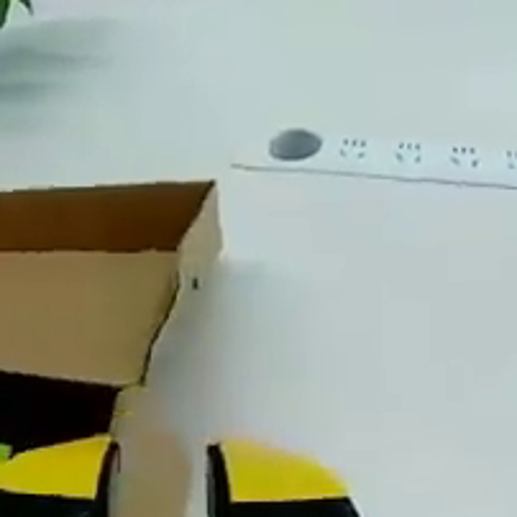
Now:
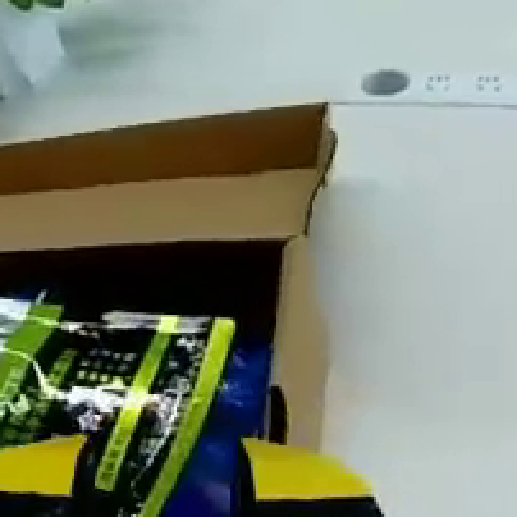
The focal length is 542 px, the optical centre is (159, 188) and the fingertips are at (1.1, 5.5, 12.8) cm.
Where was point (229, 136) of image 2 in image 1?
[112, 213]
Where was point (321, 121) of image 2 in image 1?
[202, 205]
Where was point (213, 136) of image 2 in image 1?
[98, 211]
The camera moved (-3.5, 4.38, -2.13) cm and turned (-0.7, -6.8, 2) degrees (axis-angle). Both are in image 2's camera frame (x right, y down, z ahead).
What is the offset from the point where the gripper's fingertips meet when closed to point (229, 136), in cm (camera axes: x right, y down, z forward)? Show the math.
Same point in image 1: (112, 213)
Lens distortion: small
Corrected for the turn = (112, 213) rotated by (0.7, 6.8, -2) degrees = (177, 207)
Shift in y = 207 − 136 = 71 px
Pixels from centre = 207 − 188 = 19 px
Depth = (focal length × move down − pixels from centre × move ahead) ÷ shift = (542 × 4.38 − 19 × (-2.13)) ÷ 71 = (2373.96 − (-40.47)) ÷ 71 = 2414.43 ÷ 71 = 34.0 cm
Right of the camera = (x − centre x) × depth ÷ focal length = (229 − 159) × 34.0 ÷ 542 = 4.4 cm
Down from the camera = (y − centre y) × depth ÷ focal length = (136 − 188) × 34.0 ÷ 542 = -3.3 cm
Offset = (right, down, depth) − fingertips = (4.4, -3.3, 34.0) − (1.1, 5.5, 12.8) = (3.3, -8.8, 21.2) cm
Would the fingertips close on that exact spot? no
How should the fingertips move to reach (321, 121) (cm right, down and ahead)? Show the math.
Same point in image 1: (202, 205)
Lens distortion: small
Corrected for the turn = (202, 205) rotated by (0.7, 6.8, -2) degrees = (268, 196)
Shift in y = 196 − 121 = 75 px
Pixels from centre = 196 − 188 = 8 px
Depth = (focal length × move down − pixels from centre × move ahead) ÷ shift = (542 × 4.38 − 8 × (-2.13)) ÷ 75 = (2373.96 − (-17.04)) ÷ 75 = 2391 ÷ 75 = 31.9 cm
Right of the camera ≈ 9.9 cm
Down from the camera ≈ -4.1 cm
Offset = (right, down, depth) − fingertips = (9.9, -4.1, 31.9) − (1.1, 5.5, 12.8) = (8.8, -9.6, 19.1) cm
Would the fingertips close on that exact spot? no
